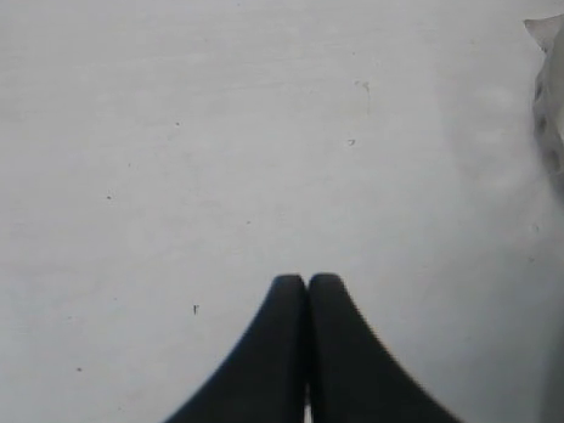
the spot at pixel (x=416, y=128) vs the spot at pixel (x=21, y=344) farther:
the spot at pixel (x=416, y=128)
the spot at pixel (x=37, y=257) camera distance:
256 mm
the spot at pixel (x=112, y=266) depth value:
261 mm
extra camera distance the spot at pixel (x=536, y=199) compared to the spot at pixel (x=71, y=418):
73 mm
the spot at pixel (x=240, y=287) depth estimate:
270 mm
